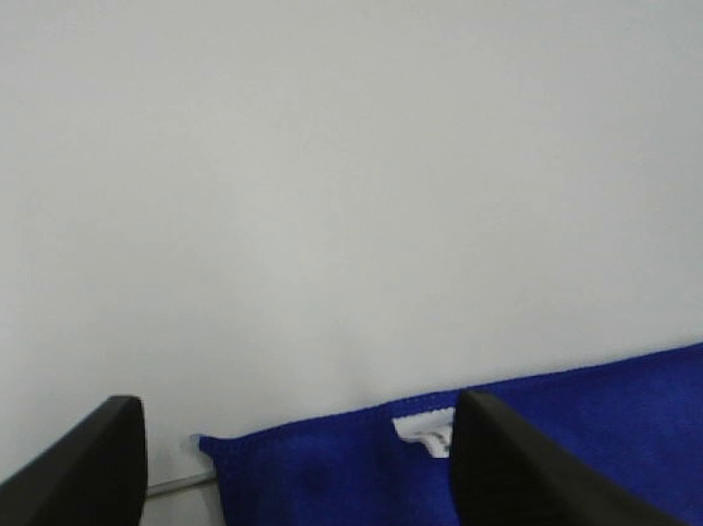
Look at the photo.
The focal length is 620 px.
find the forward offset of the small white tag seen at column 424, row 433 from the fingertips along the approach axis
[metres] 0.072
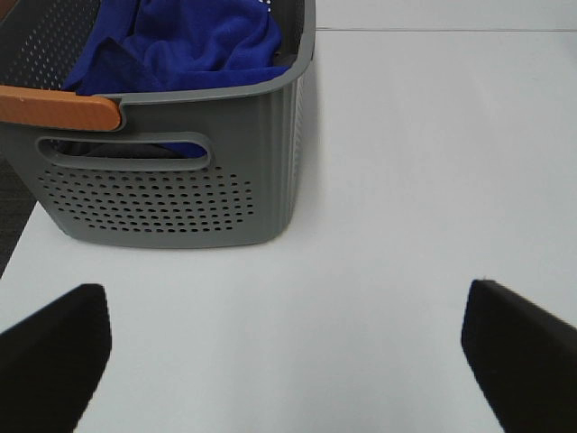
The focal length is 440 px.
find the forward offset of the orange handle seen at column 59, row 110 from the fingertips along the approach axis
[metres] 0.179
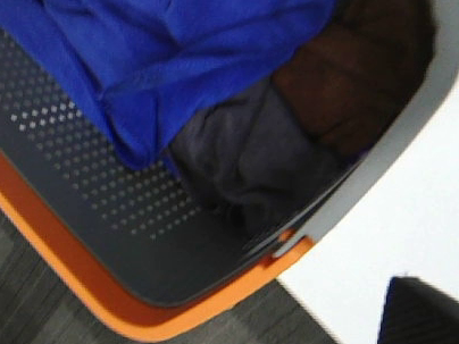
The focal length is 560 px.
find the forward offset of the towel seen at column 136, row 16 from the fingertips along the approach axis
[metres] 0.324
